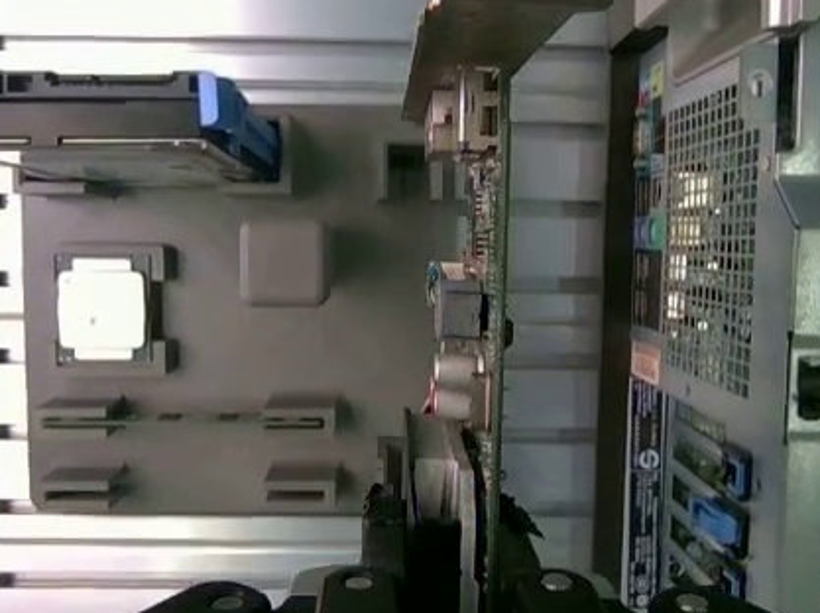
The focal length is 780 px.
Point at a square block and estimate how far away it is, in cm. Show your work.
Location: (284, 258)
Endpoints: (240, 262), (327, 262)
Apparent size = 327 - 240 = 87 px
Real size ≈ 2.8 cm
Depth = focal length · real size / apparent size = 780 · 2.8 / 87 = 25.1 cm
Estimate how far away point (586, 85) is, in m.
0.399
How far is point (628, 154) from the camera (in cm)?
38.2
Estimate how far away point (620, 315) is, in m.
0.389
